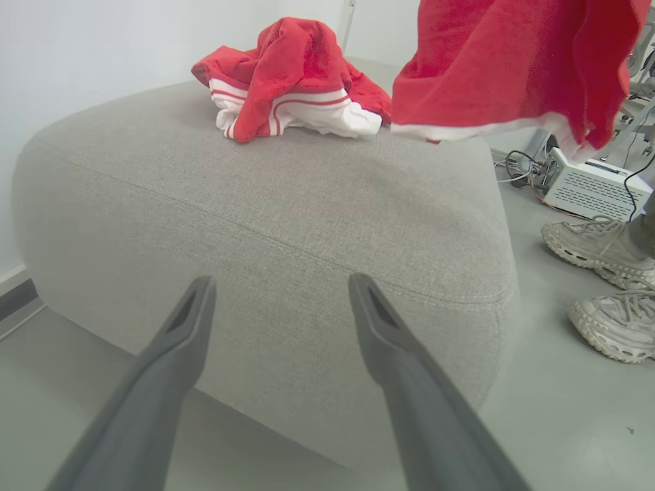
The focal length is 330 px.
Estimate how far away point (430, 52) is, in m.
0.26
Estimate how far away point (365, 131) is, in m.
0.36
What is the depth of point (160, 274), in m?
0.31
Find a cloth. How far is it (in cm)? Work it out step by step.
Position in the image: (516, 67)
Opposite edges: (416, 53), (628, 82)
Apparent size = √((628 - 416)² + (82 - 53)²) = 214 px
Real size ≈ 14.2 cm
Distance = focal length × real size / apparent size = 330 × 14.2 / 214 = 21.9 cm
